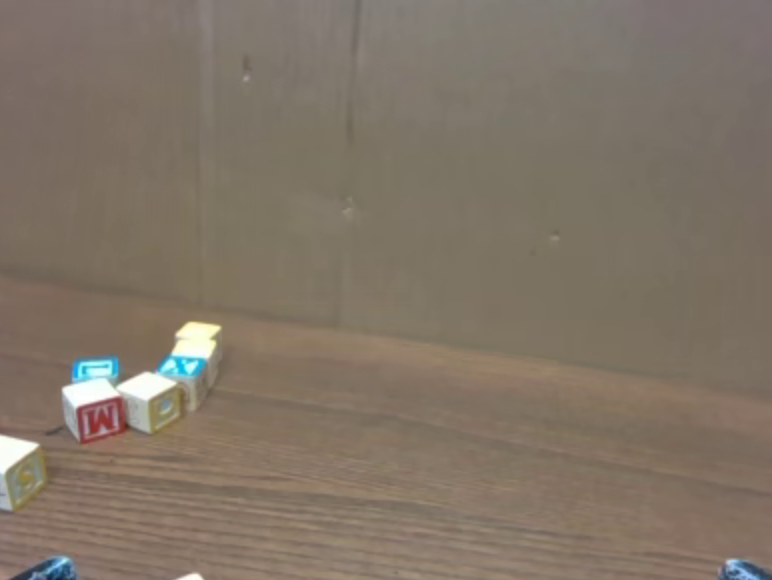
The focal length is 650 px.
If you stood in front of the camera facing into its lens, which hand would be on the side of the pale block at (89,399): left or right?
right
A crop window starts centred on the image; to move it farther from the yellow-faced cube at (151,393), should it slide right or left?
right
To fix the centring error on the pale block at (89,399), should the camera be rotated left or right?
left
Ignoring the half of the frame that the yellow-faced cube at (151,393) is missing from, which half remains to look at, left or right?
left
